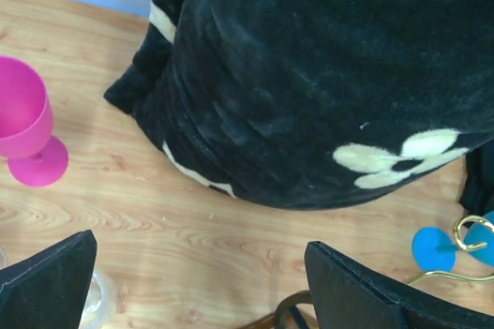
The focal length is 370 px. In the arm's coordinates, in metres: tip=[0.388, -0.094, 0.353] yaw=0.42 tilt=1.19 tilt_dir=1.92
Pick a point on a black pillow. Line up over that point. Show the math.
Black pillow: at (307, 90)
Spot straight below the gripper: (150, 292)
Offset right in the image ≈ 0.078 m
Offset up in the image ≈ 0.113 m
Image right, in the arm's axes = (cos(yaw), sin(yaw)) = (cos(0.42), sin(0.42)) = (0.913, 0.408)
Image up, in the arm's axes = (-sin(yaw), cos(yaw)) = (-0.408, 0.913)
Move = offset right × image right + offset up × image up = 0.078 × (0.913, 0.408) + 0.113 × (-0.408, 0.913) = (0.025, 0.135) m
New position = tip + move = (0.388, -0.094) + (0.025, 0.135) = (0.413, 0.041) m
Length of the move = √(0.025² + 0.135²) = 0.137 m
Lined up before the move (within 0.02 m)? 0.137 ≥ 0.02, so no
